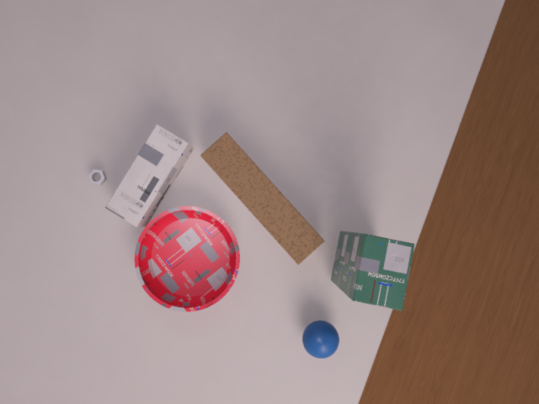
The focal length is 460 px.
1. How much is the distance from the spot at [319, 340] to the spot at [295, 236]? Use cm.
11.0
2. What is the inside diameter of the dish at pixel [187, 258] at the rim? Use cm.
10.4
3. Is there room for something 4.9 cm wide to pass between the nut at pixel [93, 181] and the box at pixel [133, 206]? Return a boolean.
false
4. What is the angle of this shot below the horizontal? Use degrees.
87
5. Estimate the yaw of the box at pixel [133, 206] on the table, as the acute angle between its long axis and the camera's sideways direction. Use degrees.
59
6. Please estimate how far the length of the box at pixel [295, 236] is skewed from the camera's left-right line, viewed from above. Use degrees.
48
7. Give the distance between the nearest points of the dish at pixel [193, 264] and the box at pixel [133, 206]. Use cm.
0.5
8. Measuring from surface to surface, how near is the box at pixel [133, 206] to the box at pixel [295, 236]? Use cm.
1.7
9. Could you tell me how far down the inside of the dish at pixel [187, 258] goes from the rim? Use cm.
2.1
